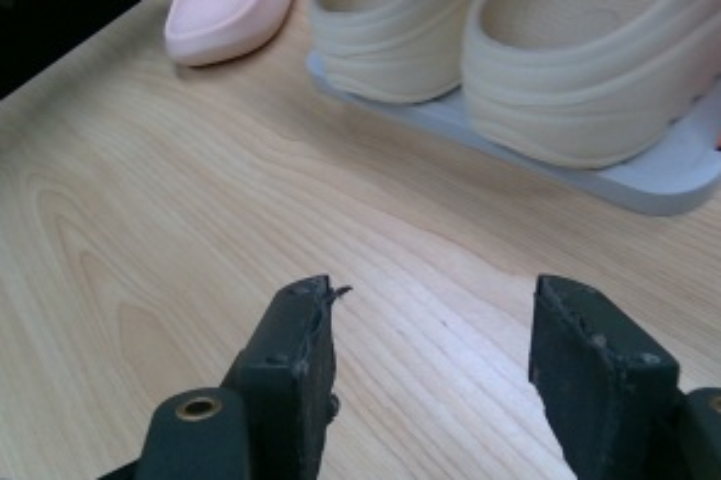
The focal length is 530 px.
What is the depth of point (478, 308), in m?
0.21
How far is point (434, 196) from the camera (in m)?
0.25
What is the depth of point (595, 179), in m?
0.21
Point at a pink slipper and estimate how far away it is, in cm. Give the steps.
Location: (218, 28)
Endpoints: (166, 31), (276, 31)
Size in the image = 276 - 166 = 110 px
Physical size ≈ 7.9 cm
Depth = focal length · physical size / size in the image = 530 · 7.9 / 110 = 38.1 cm
